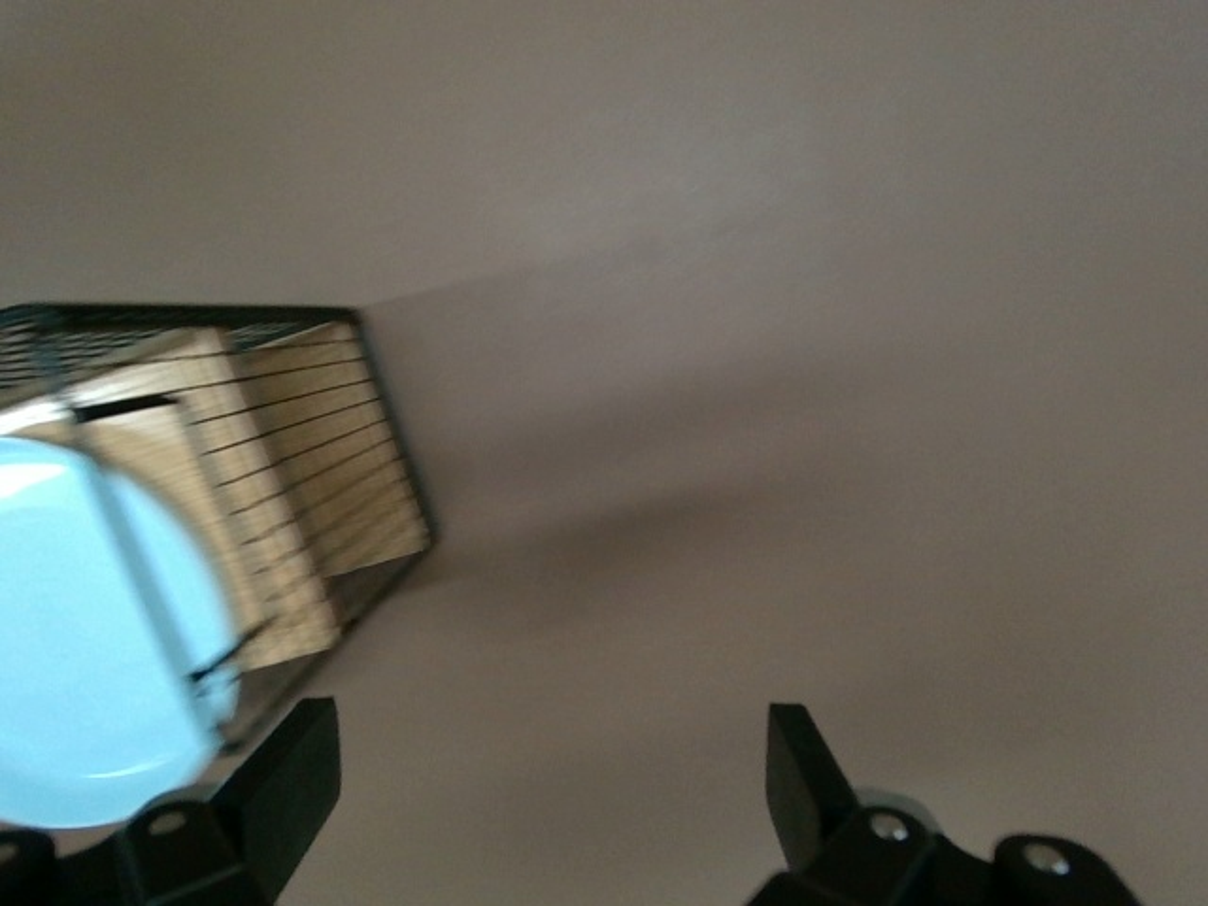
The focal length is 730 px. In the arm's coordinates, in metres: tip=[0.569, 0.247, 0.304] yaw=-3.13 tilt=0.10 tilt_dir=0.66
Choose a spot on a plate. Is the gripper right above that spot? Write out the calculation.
Plate: pixel (110, 593)
Spot straight below the gripper: (626, 464)
Gap right in the image ~ -0.223 m
Gap up in the image ~ -0.028 m
Image right, in the arm's axes = (cos(yaw), sin(yaw)) = (cos(-3.13), sin(-3.13)) = (-1.000, -0.012)
Image up, in the arm's axes = (-sin(yaw), cos(yaw)) = (0.012, -1.000)
Move = gap right * image right + gap up * image up = -0.223 * (-1.000, -0.012) + (-0.028) * (0.012, -1.000) = (0.223, 0.031) m
New position = tip + move = (0.569, 0.247) + (0.223, 0.031) = (0.792, 0.278) m
Length of the move = sqrt(0.223**2 + 0.031**2) = 0.225 m
Lined up (within 0.02 m)? 0.225 >= 0.02, so no
